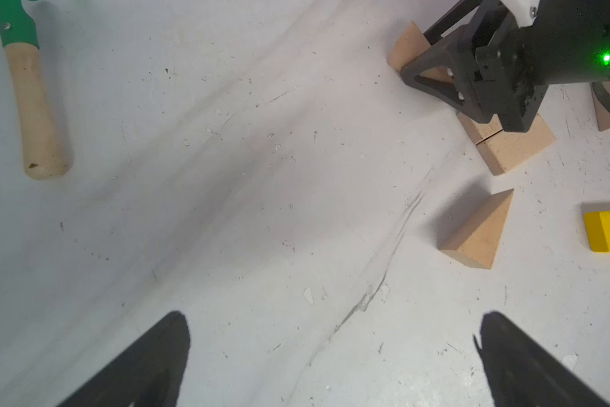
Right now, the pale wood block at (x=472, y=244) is fourteen centimetres from the gripper tips.
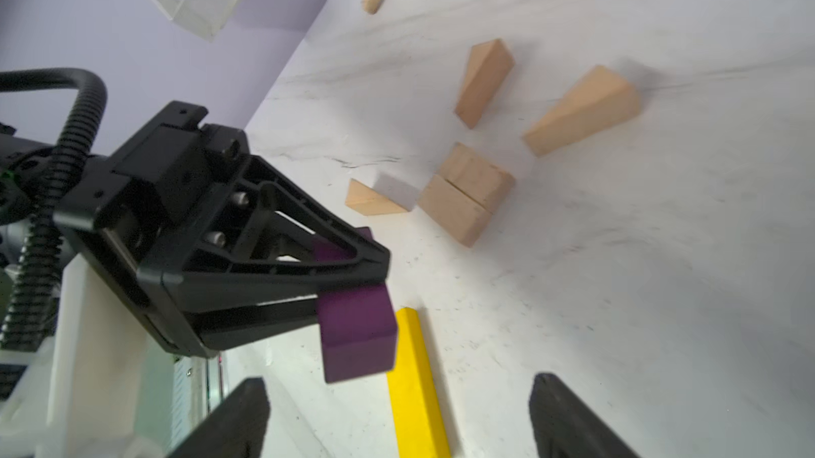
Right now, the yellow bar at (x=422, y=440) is fifteen centimetres from the gripper tips.
